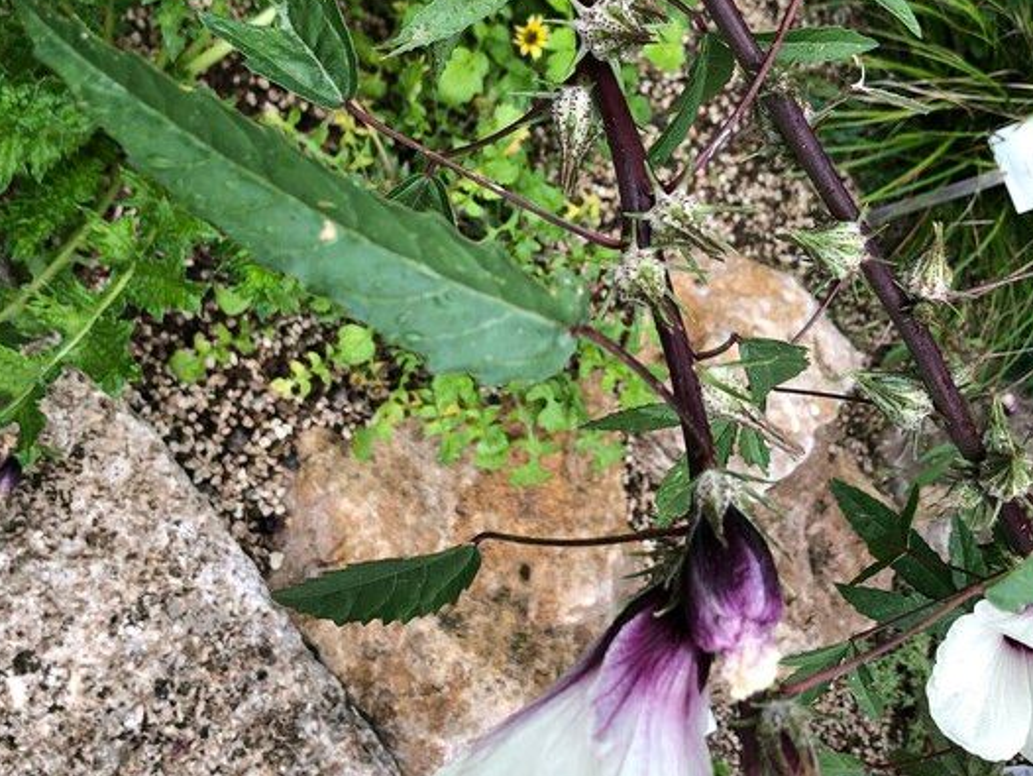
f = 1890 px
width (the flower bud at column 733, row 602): 21 mm
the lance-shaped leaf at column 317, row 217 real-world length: 131 mm
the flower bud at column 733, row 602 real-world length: 41 mm
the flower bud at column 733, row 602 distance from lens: 419 mm
